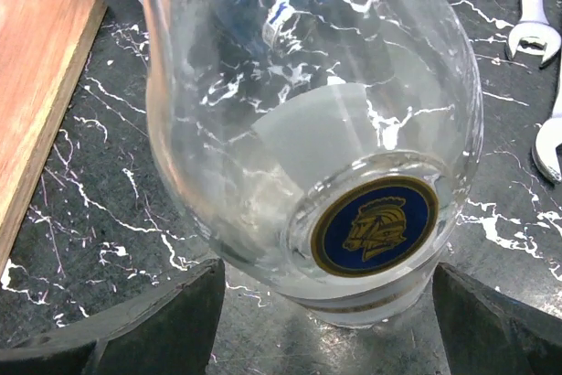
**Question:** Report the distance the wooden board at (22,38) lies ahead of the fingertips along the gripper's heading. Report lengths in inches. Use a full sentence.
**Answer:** Depth-wise, along the approach, the wooden board lies in front of the fingers by 9.2 inches.

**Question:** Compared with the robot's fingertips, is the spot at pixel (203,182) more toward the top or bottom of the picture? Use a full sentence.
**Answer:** The spot at pixel (203,182) is closer to the top edge than the robot's fingertips.

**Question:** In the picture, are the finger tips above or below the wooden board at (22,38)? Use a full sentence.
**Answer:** The finger tips appear below the wooden board at (22,38) in the picture.

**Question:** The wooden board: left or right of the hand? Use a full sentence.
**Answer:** The lateral correction needed for the wooden board is to the left.

